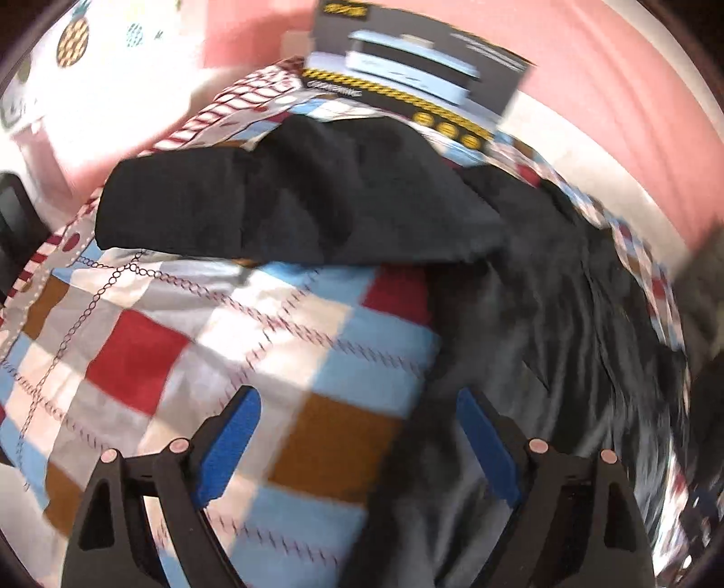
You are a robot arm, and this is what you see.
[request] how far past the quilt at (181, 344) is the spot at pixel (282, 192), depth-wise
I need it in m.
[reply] Approximately 0.058 m
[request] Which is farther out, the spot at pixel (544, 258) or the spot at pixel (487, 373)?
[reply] The spot at pixel (544, 258)
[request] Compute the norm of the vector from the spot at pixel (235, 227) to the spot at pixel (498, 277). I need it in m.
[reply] Approximately 0.241 m
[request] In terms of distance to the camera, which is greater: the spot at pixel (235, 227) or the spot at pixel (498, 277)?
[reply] The spot at pixel (498, 277)
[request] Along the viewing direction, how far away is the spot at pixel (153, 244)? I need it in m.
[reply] Approximately 0.188 m
